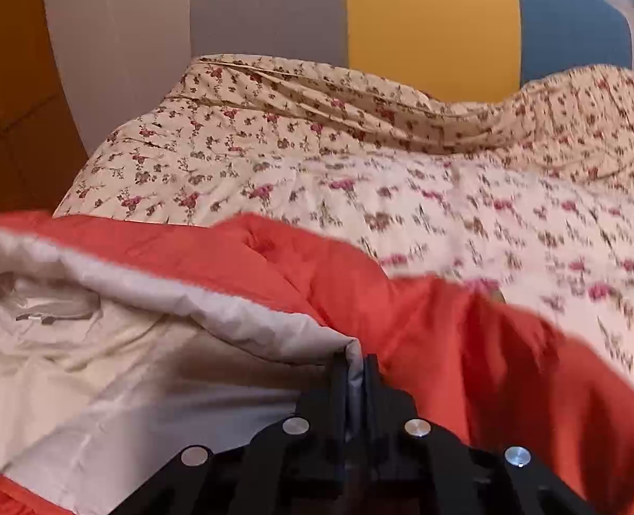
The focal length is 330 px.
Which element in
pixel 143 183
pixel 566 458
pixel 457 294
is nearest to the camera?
pixel 566 458

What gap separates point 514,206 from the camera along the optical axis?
0.33 meters

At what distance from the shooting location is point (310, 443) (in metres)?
0.07

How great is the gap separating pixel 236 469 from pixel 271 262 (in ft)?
0.33

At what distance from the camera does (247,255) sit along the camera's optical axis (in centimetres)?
14.8

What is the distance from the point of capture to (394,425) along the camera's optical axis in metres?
0.07

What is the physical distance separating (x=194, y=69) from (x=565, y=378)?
828 mm

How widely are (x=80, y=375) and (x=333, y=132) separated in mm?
637

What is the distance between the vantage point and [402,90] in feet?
1.79

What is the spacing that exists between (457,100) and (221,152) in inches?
18.99

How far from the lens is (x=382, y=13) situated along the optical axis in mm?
529

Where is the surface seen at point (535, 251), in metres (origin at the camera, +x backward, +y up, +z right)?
(-0.276, 0.011, 0.219)

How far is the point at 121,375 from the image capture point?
0.13 metres

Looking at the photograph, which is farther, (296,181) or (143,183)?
(143,183)

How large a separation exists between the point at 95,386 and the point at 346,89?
2.028 feet

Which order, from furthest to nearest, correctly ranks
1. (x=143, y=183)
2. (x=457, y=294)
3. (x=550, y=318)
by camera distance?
1. (x=143, y=183)
2. (x=550, y=318)
3. (x=457, y=294)

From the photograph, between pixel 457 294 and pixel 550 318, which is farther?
pixel 550 318

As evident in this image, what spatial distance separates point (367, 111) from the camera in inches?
23.81

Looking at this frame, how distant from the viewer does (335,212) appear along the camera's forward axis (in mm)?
315

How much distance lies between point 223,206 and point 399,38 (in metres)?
0.51

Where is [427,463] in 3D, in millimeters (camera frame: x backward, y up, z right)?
(-56, -43, 23)

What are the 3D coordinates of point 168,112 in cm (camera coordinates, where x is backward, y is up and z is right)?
(-57.7, 30.2, -31.0)

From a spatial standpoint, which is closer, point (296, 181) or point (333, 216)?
point (333, 216)
